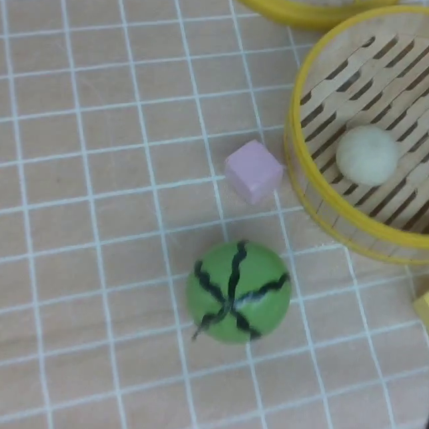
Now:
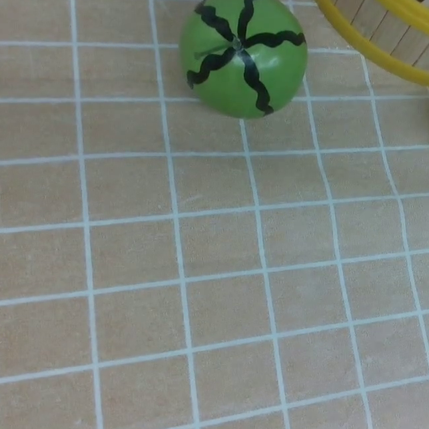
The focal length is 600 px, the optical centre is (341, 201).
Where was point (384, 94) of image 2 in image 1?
[367, 282]
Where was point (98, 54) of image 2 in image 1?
[123, 295]
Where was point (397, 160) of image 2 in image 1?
[381, 342]
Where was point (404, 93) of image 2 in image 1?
[384, 277]
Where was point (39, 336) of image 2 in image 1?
out of view
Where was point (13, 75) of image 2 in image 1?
[59, 329]
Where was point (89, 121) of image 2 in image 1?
[121, 358]
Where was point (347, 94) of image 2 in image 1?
[334, 289]
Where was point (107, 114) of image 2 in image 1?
[134, 349]
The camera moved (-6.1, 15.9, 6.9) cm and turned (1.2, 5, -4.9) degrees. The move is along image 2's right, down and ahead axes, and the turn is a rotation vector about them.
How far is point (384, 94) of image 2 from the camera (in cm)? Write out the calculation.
In image 1: (367, 282)
Lens distortion: small
With the camera's turn undone = (367, 282) rotated by (-1.2, -5, 4.9) degrees = (307, 295)
Parallax in y = 295 - 94 = 201 px
Pixels from centre = 295 - 201 = 94 px
Depth = (focal length * move down - pixels from centre * move ahead) / parallax = (600 * 15.9 - 94 * 6.9) / 201 = (9540 - 648.6) / 201 = 8891.4 / 201 = 44.2 cm
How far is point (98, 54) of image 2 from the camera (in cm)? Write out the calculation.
In image 1: (123, 295)
Lens distortion: small
With the camera's turn undone = (123, 295) rotated by (-1.2, -5, 4.9) degrees = (53, 290)
Parallax in y = 290 - 54 = 236 px
Pixels from centre = 290 - 201 = 89 px
Depth = (focal length * move down - pixels from centre * move ahead) / parallax = (600 * 15.9 - 89 * 6.9) / 236 = (9540 - 614.1) / 236 = 8925.9 / 236 = 37.8 cm
